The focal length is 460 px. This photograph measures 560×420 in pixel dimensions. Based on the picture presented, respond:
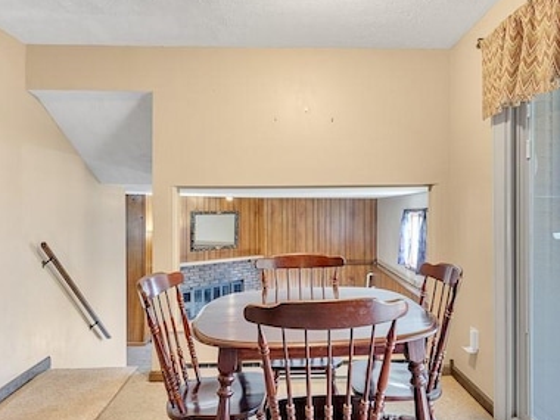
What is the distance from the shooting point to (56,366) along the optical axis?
12.9 ft

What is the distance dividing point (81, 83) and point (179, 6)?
1111 mm

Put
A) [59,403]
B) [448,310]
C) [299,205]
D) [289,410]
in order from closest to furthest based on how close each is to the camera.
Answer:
[289,410] < [448,310] < [59,403] < [299,205]

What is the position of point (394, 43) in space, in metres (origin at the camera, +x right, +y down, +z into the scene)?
(0.82, -1.19, 3.27)

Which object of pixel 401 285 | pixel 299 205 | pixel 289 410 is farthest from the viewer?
pixel 299 205

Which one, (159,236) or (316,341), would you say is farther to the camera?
(159,236)

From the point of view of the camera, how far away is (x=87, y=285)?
4.61m

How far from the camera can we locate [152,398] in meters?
3.08

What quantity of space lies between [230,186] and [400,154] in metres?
1.28

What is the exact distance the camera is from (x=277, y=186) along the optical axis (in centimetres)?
348

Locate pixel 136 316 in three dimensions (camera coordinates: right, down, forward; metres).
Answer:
(-2.28, 1.70, 7.54)

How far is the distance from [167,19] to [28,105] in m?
1.32

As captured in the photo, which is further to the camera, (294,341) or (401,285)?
(401,285)

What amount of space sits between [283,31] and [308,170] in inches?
38.4

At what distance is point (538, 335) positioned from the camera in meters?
2.33

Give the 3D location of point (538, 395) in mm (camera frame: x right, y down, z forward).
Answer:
(1350, 967, 2332)

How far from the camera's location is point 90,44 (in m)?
3.41

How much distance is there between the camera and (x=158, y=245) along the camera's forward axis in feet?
11.0

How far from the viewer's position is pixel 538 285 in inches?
92.4

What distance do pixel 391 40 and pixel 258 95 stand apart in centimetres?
102

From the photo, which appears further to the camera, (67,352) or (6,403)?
(67,352)

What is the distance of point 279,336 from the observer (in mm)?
1736

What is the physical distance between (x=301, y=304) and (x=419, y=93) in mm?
2520
